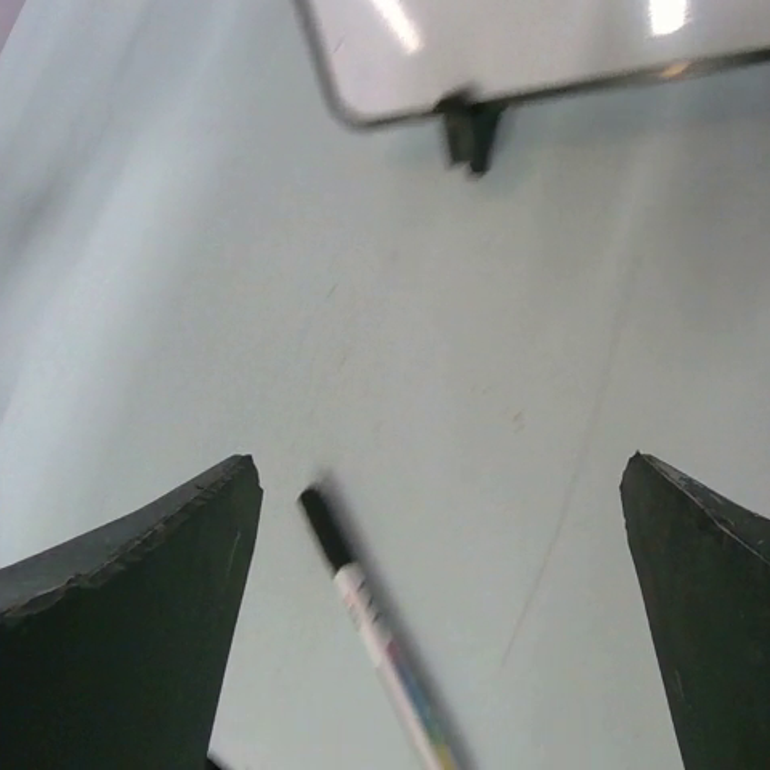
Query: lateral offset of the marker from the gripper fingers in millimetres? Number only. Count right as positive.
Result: -14
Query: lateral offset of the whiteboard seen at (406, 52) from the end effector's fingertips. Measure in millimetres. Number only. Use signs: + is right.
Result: -16
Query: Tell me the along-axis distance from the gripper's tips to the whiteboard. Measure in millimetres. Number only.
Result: 229
